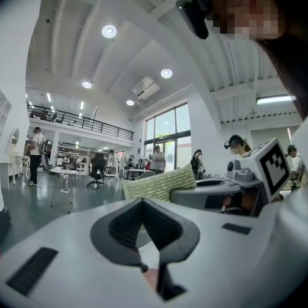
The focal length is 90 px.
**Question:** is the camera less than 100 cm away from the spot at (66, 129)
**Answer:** no

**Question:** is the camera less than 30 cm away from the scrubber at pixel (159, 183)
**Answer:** yes

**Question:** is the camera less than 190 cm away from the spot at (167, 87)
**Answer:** no

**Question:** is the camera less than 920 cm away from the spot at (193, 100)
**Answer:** yes

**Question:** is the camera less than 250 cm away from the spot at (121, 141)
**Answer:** no

